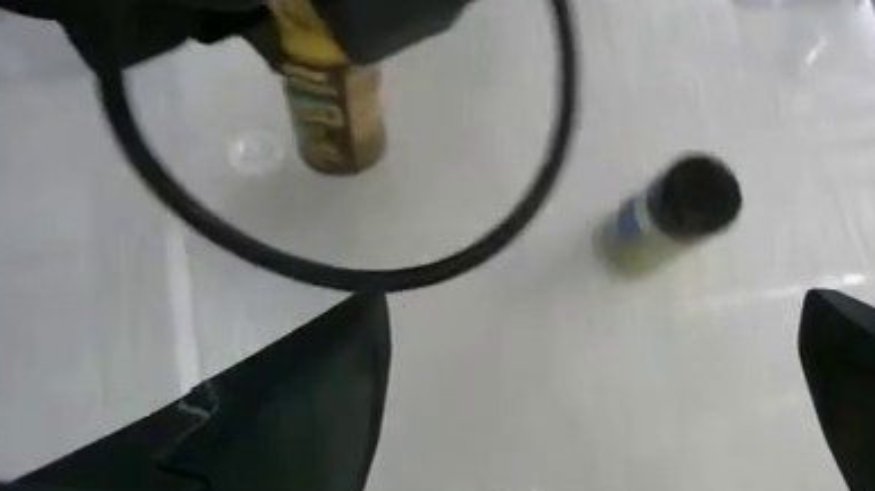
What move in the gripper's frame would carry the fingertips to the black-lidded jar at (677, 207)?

5.8cm to the right, 7.7cm down, 25.5cm forward

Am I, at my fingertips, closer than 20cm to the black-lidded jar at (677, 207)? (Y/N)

N

